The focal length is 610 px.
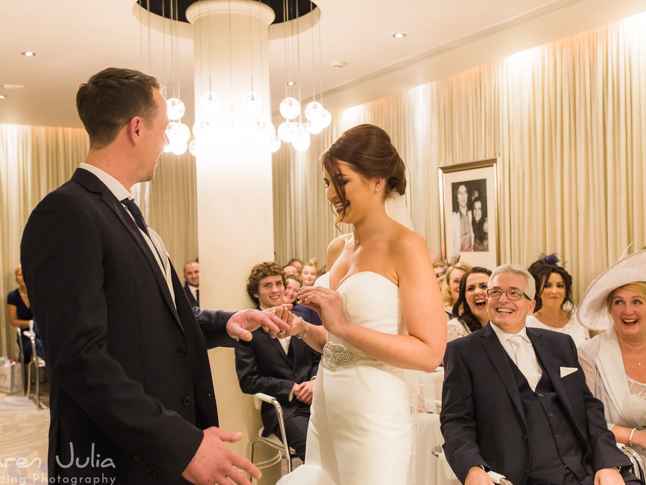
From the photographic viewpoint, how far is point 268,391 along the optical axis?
4191 millimetres

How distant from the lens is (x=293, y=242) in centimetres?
1044

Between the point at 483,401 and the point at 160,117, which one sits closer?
the point at 160,117

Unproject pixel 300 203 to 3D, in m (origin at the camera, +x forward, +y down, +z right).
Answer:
(10.30, -0.66, -0.37)

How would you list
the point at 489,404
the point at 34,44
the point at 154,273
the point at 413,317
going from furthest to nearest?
the point at 34,44
the point at 489,404
the point at 413,317
the point at 154,273

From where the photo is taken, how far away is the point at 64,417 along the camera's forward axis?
152cm

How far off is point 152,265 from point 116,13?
432cm

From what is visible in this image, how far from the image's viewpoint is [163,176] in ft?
38.9

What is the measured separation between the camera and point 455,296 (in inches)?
222

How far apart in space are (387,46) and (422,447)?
169 inches

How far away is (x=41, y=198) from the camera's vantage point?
10784 mm

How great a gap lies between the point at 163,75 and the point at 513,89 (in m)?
3.97

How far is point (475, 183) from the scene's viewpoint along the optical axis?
24.0ft

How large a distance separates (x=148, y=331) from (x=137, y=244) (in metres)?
0.23

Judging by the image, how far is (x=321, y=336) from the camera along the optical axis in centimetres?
258

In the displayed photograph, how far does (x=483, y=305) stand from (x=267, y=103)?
236cm

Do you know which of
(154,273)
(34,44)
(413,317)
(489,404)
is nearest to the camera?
(154,273)

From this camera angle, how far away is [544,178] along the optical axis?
658 centimetres

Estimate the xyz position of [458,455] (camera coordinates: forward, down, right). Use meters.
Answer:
(2.74, 0.95, 0.61)

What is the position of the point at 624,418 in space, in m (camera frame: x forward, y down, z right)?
(3.29, 0.95, 1.63)

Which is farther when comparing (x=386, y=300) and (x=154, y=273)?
(x=386, y=300)

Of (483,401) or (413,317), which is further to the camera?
(483,401)

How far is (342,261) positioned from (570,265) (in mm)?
4491
